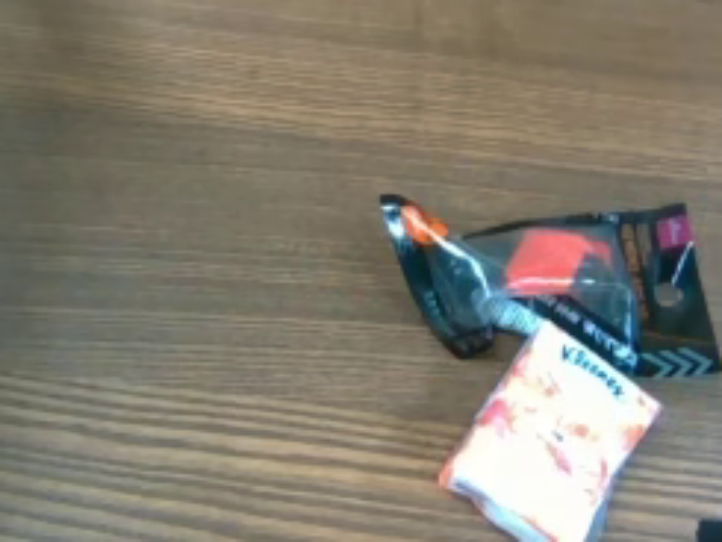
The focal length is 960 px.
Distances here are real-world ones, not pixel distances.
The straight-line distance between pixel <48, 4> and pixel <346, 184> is 16.0 cm.
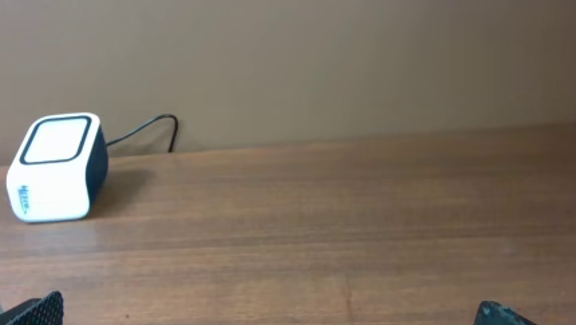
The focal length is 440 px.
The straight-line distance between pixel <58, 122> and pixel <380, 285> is 42.0 cm.
